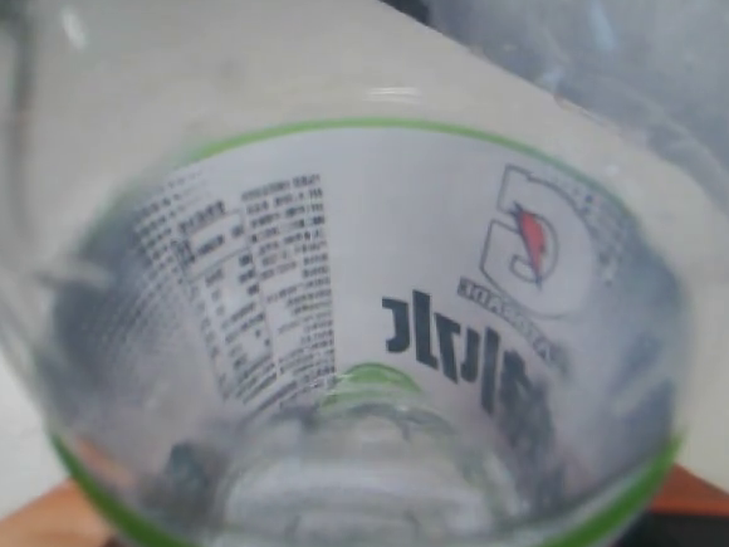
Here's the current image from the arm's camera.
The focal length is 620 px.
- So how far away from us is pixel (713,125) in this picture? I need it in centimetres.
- 54.8 cm
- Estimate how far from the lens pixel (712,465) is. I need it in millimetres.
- 347 mm
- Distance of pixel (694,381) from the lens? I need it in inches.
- 14.9 in
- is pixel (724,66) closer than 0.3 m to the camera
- no
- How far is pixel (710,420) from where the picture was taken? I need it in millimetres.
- 365 mm
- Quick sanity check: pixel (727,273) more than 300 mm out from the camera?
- yes
